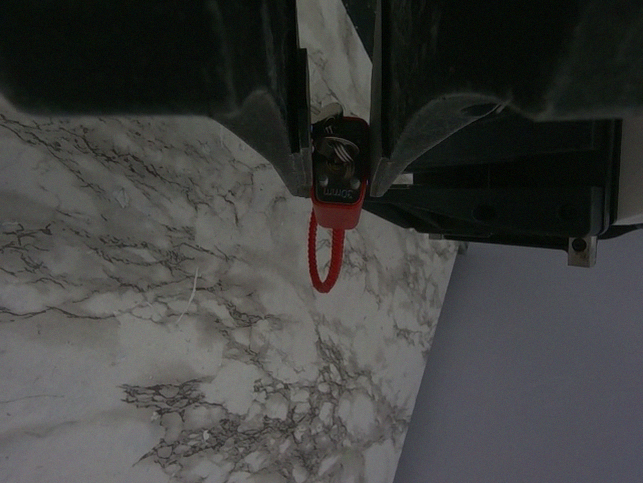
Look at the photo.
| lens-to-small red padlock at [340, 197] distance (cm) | 13.5 |
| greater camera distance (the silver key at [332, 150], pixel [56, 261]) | pixel [56, 261] |
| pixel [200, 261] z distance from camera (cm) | 28.0 |
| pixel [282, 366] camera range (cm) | 37.0 |
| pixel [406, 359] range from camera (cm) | 61.8 |
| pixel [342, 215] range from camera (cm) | 14.3 |
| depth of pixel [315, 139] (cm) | 13.4 |
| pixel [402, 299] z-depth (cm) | 57.6 |
